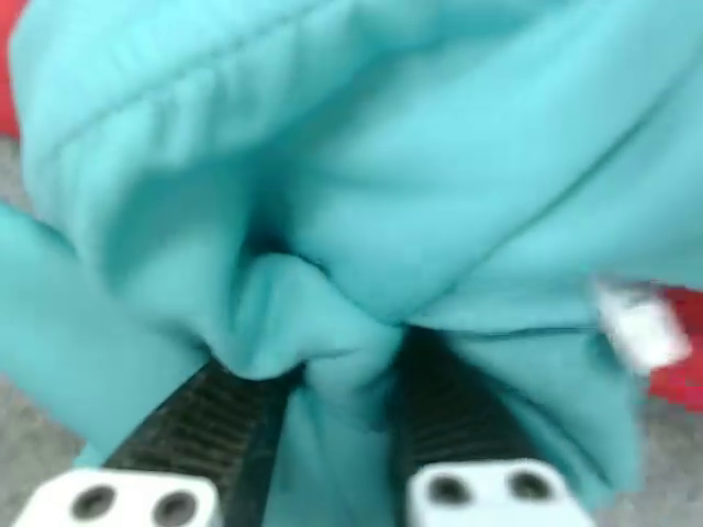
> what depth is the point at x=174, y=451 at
Around 8.3 centimeters
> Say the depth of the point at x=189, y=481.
Around 7.4 centimeters
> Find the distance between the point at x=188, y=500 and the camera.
Around 7.3 centimeters
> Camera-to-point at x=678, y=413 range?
Around 12.8 centimeters
